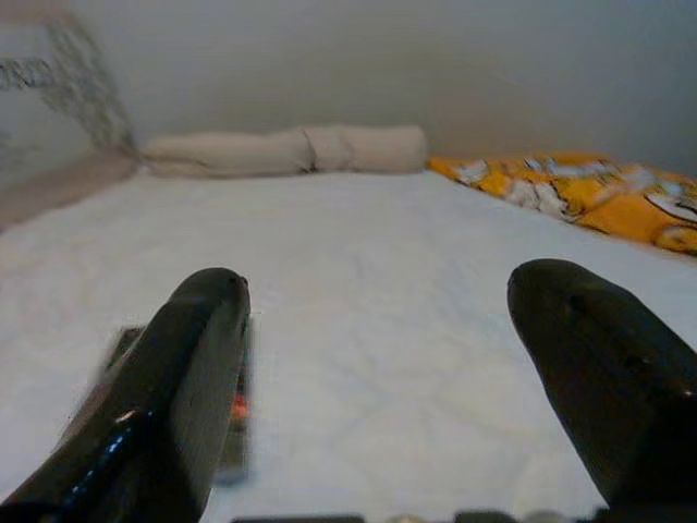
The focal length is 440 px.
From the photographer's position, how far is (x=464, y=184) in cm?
117.5

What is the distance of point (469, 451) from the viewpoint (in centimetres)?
36.0

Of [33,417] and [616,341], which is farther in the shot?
[33,417]

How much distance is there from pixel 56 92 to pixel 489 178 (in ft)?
3.715

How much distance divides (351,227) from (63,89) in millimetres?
904

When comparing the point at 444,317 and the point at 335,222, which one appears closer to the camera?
the point at 444,317

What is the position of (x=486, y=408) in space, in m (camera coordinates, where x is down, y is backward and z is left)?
(0.137, -0.402, -0.124)

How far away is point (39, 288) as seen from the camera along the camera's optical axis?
0.613m

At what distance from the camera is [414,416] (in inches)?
15.40

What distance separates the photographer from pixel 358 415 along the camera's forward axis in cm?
39.1

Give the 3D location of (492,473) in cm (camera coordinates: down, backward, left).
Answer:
(16.9, -34.6, -11.2)

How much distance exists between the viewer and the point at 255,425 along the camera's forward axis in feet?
1.244

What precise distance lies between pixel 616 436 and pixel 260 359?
42.3cm

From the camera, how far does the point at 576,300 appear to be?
0.257ft

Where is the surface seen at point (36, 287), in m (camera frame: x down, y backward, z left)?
(0.042, -0.617, 0.436)

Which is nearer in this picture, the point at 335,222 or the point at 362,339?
the point at 362,339

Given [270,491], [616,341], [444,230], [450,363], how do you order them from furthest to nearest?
[444,230] → [450,363] → [270,491] → [616,341]

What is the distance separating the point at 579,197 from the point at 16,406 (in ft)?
3.102

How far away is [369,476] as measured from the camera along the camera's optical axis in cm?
33.9

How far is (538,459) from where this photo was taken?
1.169 feet

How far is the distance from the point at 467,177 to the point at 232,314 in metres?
1.177

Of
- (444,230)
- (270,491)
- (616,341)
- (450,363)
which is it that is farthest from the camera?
(444,230)

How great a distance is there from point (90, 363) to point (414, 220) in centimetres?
62.3
